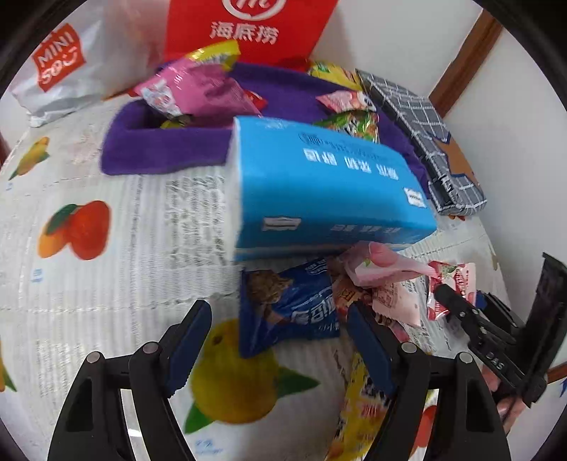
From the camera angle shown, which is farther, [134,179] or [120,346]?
[134,179]

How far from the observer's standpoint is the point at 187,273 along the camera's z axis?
129 mm

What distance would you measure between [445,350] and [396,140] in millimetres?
268

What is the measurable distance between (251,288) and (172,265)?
0.177ft

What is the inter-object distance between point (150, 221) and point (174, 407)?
0.12 meters

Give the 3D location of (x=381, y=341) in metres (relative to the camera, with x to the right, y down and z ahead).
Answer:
(0.041, 0.038, 0.074)

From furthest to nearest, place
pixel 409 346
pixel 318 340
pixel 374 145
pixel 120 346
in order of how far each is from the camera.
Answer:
pixel 374 145
pixel 318 340
pixel 120 346
pixel 409 346

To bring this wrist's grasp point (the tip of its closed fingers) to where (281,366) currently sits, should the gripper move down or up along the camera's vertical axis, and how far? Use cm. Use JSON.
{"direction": "down", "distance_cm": 3.9}

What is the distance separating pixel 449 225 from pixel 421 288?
0.15 meters

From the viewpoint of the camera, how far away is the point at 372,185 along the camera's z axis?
12.6cm

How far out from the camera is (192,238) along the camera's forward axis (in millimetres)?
140

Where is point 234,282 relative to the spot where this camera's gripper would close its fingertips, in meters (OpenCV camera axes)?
(-0.029, -0.012, 0.005)

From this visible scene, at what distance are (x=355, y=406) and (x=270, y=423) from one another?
51mm

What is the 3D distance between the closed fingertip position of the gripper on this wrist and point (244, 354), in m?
0.04

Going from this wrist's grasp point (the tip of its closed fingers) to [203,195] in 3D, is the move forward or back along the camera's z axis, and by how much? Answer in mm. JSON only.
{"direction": "forward", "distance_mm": 26}

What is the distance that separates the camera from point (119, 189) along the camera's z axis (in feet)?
0.45

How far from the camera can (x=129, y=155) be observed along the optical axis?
0.435 feet

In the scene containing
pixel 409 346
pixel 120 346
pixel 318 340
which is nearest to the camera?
pixel 409 346

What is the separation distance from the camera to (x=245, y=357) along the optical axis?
4.47 inches

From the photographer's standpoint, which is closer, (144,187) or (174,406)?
(174,406)

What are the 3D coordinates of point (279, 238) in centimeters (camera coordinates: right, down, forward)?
(0.0, -0.4, 11.5)

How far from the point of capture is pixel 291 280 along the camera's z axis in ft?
0.42

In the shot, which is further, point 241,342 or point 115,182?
point 115,182

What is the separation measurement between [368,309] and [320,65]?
0.40 m

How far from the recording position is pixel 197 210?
15.0 centimetres

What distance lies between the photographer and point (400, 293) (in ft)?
0.45

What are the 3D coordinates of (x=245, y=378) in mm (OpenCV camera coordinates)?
(-20, 77, 109)
